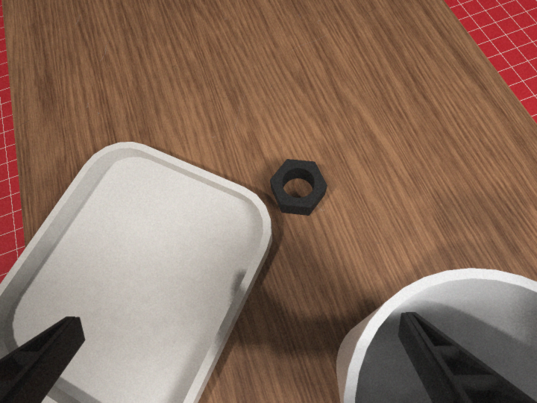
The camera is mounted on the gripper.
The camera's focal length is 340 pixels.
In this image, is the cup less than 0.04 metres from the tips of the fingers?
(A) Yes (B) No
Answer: B
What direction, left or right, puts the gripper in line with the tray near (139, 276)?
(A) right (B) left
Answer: B
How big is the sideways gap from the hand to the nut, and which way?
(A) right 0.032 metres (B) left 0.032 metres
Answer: A
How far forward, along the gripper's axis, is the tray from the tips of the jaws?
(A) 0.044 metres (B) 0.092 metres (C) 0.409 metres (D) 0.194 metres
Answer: B
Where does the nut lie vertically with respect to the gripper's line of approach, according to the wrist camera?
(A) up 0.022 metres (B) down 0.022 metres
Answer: A
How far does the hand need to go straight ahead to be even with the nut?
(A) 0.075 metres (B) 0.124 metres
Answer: B
